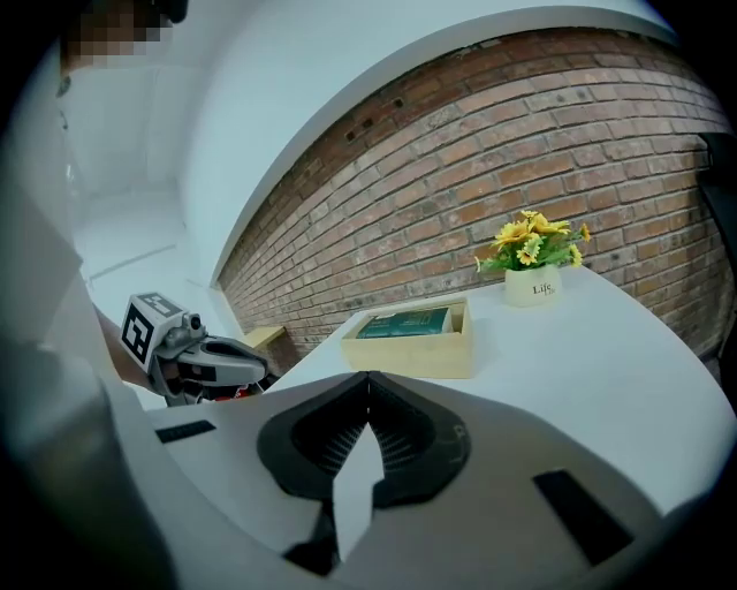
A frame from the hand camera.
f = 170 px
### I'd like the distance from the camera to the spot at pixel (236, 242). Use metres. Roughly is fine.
About 1.08 metres

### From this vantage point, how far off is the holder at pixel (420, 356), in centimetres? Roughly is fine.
About 24 centimetres

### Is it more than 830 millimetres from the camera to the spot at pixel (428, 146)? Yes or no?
No

